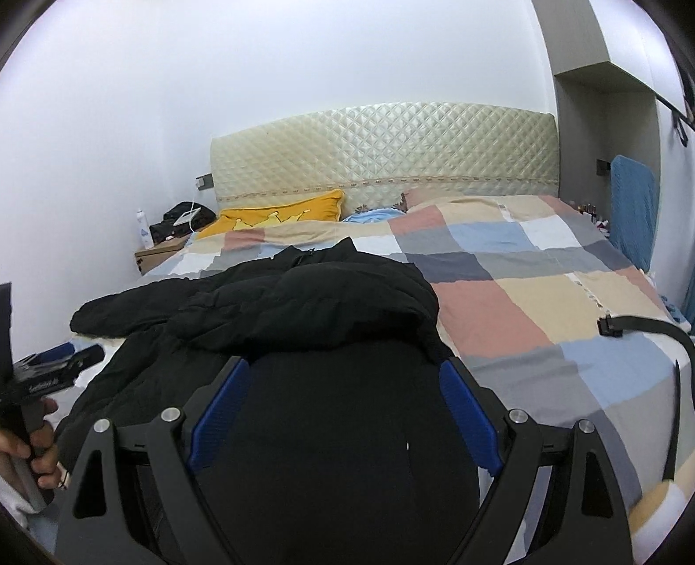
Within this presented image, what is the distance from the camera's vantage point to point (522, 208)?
789mm

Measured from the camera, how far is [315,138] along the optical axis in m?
1.10

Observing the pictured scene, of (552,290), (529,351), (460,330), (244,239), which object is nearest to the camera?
(529,351)

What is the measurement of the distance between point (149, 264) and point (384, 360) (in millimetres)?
1424

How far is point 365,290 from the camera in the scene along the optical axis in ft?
1.20

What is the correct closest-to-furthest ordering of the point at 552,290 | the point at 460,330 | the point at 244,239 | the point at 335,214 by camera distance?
the point at 460,330, the point at 552,290, the point at 244,239, the point at 335,214

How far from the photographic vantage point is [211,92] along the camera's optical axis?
1.11m

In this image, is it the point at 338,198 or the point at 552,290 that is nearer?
the point at 552,290

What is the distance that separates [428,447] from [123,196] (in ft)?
5.63

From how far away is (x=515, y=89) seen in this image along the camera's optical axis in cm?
86.2

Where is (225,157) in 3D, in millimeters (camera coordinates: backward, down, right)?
(-1195, -650, -631)

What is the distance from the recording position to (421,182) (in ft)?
3.60

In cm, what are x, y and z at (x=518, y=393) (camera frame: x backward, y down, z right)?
(-28.4, 14.4, 22.6)

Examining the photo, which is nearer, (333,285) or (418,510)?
(418,510)

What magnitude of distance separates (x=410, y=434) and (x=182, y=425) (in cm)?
23.7

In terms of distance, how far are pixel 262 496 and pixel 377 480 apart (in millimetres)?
101

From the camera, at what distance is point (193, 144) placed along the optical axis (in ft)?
4.17

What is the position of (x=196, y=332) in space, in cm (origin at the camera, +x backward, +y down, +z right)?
(-38.0, 7.9, -24.1)

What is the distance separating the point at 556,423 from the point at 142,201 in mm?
1904

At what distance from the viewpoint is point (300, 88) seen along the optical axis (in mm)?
1056

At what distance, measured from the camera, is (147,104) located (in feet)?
3.54

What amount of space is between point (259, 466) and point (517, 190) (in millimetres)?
1312

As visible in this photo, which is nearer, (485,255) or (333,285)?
(333,285)
